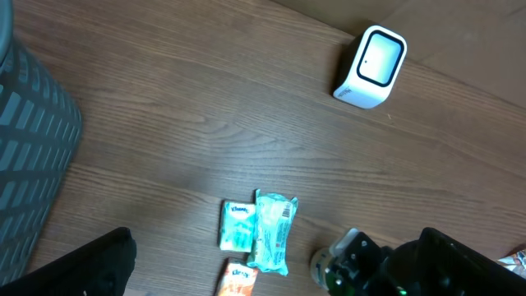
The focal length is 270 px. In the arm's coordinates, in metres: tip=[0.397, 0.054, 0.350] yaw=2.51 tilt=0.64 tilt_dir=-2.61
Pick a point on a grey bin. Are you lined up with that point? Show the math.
Grey bin: at (41, 118)
Going straight down, the gripper lands at: (200, 194)
Error right in the picture ~ -0.167 m
Error up in the picture ~ 0.081 m
Picture right, in the arm's axes = (cos(yaw), sin(yaw)) = (cos(2.51), sin(2.51)) = (-0.807, 0.590)
Picture up, in the arm's axes = (-sin(yaw), cos(yaw)) = (-0.590, -0.807)
Move = error right * picture right + error up * picture up = -0.167 * (-0.807, 0.590) + 0.081 * (-0.590, -0.807) = (0.087, -0.164) m
Target = tip + move = (0.397, 0.054) + (0.087, -0.164) = (0.484, -0.110) m
Length of the move = sqrt(0.087**2 + (-0.164)**2) = 0.186 m
Lined up (within 0.02 m)? 0.186 >= 0.02, so no
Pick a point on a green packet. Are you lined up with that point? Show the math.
Green packet: at (276, 208)
Going straight down, the gripper lands at: (200, 194)
Error right in the picture ~ 0.123 m
Error up in the picture ~ -0.022 m
Picture right, in the arm's axes = (cos(yaw), sin(yaw)) = (cos(2.51), sin(2.51)) = (-0.807, 0.590)
Picture up, in the arm's axes = (-sin(yaw), cos(yaw)) = (-0.590, -0.807)
Move = error right * picture right + error up * picture up = 0.123 * (-0.807, 0.590) + (-0.022) * (-0.590, -0.807) = (-0.086, 0.090) m
Target = tip + move = (0.397, 0.054) + (-0.086, 0.090) = (0.311, 0.144) m
Length of the move = sqrt((-0.086)**2 + 0.090**2) = 0.124 m
Lined up (within 0.02 m)? 0.124 >= 0.02, so no
